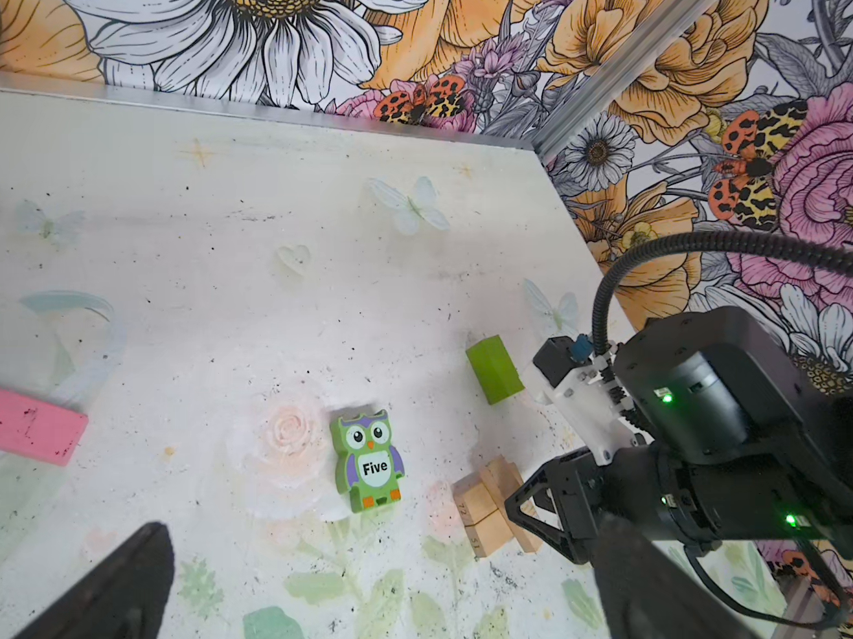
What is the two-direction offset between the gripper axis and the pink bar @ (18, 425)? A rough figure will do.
Left: 0.22 m and down: 0.09 m.
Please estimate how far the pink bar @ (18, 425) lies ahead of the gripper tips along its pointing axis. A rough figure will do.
About 0.14 m.
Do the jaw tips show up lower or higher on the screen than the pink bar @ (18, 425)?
Lower.
